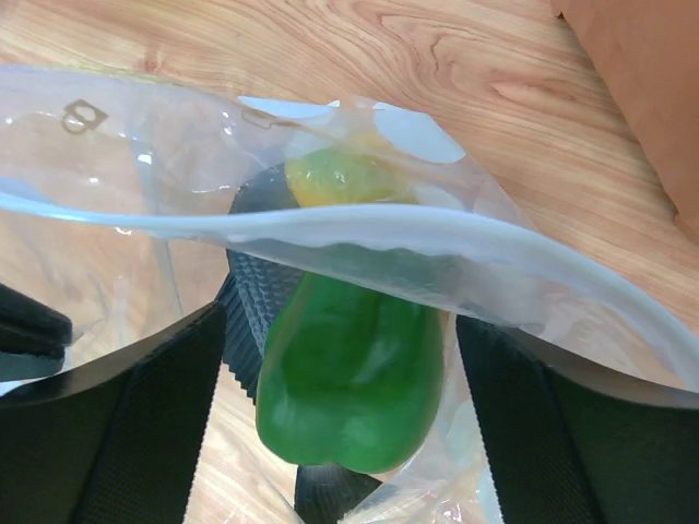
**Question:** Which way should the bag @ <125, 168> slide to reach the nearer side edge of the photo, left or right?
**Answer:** Left.

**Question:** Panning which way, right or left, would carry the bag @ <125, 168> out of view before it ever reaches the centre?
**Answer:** Right.

